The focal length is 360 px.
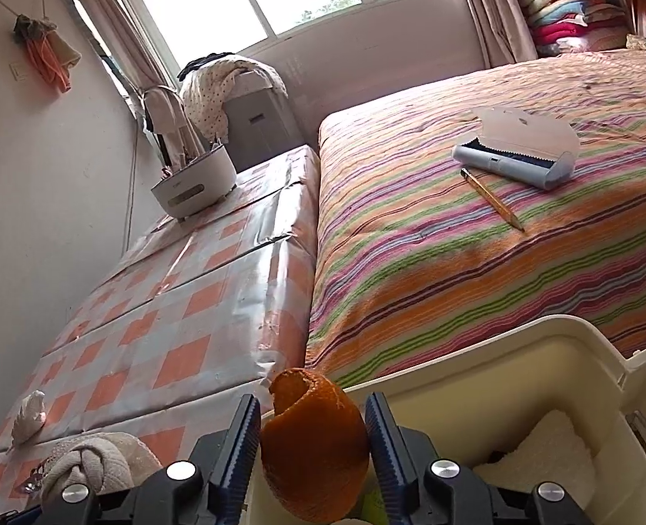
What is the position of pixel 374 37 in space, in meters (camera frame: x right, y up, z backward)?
(0.385, 1.679, -2.291)

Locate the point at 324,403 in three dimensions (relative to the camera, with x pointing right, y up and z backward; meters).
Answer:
(0.001, -0.038, -0.093)

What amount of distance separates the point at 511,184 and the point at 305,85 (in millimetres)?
2496

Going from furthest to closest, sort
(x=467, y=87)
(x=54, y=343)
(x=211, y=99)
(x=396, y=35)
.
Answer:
(x=396, y=35), (x=211, y=99), (x=467, y=87), (x=54, y=343)

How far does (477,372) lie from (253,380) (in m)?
0.154

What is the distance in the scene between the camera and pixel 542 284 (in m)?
0.246

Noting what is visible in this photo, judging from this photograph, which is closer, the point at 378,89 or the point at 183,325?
the point at 183,325

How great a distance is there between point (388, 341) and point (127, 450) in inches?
7.65

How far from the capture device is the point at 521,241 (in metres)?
0.252

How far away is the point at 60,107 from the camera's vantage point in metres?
1.022

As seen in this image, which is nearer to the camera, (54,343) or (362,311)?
(362,311)

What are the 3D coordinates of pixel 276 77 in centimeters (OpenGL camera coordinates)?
(-28.2, 118.8, -207.7)

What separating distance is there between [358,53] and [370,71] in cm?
16.4

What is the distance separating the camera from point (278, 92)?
6.785 ft

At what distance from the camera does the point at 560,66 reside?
0.922 meters

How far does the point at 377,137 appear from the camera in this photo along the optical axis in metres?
0.737

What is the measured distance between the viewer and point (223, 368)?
275 millimetres

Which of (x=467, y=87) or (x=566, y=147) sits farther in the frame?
(x=467, y=87)

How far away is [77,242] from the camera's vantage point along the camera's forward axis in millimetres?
976

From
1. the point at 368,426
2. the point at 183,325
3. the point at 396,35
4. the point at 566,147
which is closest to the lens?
the point at 368,426

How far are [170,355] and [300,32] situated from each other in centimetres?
265.6

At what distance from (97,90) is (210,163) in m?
1.044

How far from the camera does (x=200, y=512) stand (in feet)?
0.187
